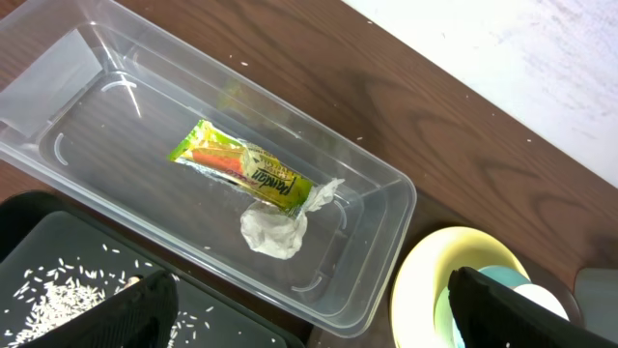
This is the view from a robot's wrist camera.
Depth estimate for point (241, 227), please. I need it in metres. 0.283 m
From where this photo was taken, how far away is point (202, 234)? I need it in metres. 0.300 m
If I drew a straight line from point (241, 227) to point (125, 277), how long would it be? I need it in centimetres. 11.1 cm
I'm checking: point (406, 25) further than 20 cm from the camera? yes
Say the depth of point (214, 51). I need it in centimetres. 36.3 cm
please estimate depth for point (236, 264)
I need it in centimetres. 29.9 cm
